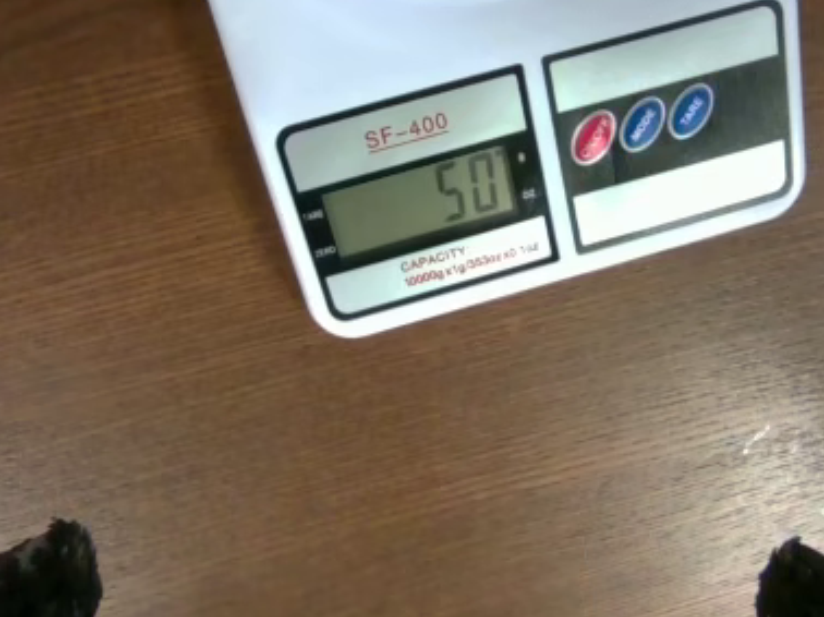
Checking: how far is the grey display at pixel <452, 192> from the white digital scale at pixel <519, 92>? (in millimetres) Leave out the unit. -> 32
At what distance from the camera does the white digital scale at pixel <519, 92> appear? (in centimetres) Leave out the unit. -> 19.0
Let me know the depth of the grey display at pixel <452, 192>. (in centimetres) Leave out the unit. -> 19.6
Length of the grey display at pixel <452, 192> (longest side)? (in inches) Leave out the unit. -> 2.0
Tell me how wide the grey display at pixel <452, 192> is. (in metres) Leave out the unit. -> 0.017
